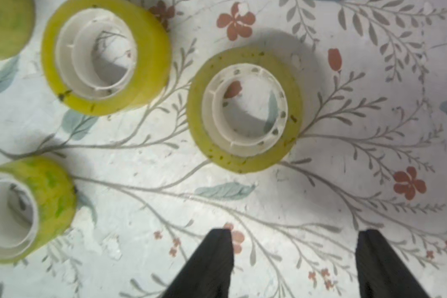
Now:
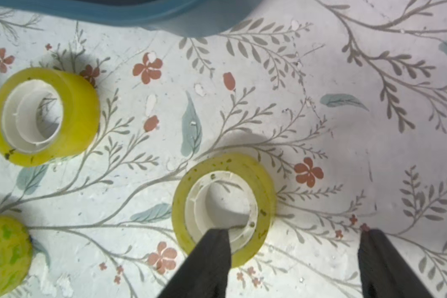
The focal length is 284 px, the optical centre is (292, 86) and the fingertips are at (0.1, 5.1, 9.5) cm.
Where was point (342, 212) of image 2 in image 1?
[438, 232]
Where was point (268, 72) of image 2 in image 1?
[384, 59]
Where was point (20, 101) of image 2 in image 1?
[78, 31]
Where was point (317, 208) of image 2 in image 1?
[411, 223]
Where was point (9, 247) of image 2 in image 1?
[54, 197]
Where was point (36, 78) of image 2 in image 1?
[103, 8]
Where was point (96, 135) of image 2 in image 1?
[163, 89]
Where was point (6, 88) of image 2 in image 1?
[63, 11]
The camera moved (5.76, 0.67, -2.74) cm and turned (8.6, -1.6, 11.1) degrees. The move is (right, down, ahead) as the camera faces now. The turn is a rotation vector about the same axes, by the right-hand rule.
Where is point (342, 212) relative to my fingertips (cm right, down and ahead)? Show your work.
Same point in image 1: (438, 232)
Lens distortion: small
With the camera's turn undone = (438, 232) rotated by (-8.6, 1.6, -11.1) degrees = (494, 257)
Shift in x = 494 − 342 = 152 px
Pixels from centre = 494 − 292 = 202 px
Depth = (focal length × move right − pixels from centre × move ahead) ÷ shift = (284 × 5.76 − 202 × (-2.74)) ÷ 152 = (1635.84 − (-553.48)) ÷ 152 = 2189.32 ÷ 152 = 14.4 cm
Right of the camera ≈ 2.5 cm
Down from the camera ≈ 5.9 cm
Offset = (right, down, depth) − fingertips = (2.5, 5.9, 14.4) − (0.1, 5.1, 9.5) = (2.4, 0.8, 4.9) cm
If I closed now, would that point be between the fingertips? no
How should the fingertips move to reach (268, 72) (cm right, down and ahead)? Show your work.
Same point in image 1: (384, 59)
Lens distortion: small
With the camera's turn undone = (384, 59) rotated by (-8.6, 1.6, -11.1) degrees = (389, 83)
Shift in x = 389 − 268 = 121 px
Pixels from centre = 389 − 292 = 97 px
Depth = (focal length × move right − pixels from centre × move ahead) ÷ shift = (284 × 5.76 − 97 × (-2.74)) ÷ 121 = (1635.84 − (-265.78)) ÷ 121 = 1901.62 ÷ 121 = 15.7 cm
Right of the camera = (x − centre x) × depth ÷ focal length = (268 − 292) × 15.7 ÷ 284 = -1.3 cm
Down from the camera = (y − centre y) × depth ÷ focal length = (72 − 86) × 15.7 ÷ 284 = -0.8 cm
Offset = (right, down, depth) − fingertips = (-1.3, -0.8, 15.7) − (0.1, 5.1, 9.5) = (-1.4, -5.9, 6.2) cm
If I closed now, would that point be between the fingertips? no
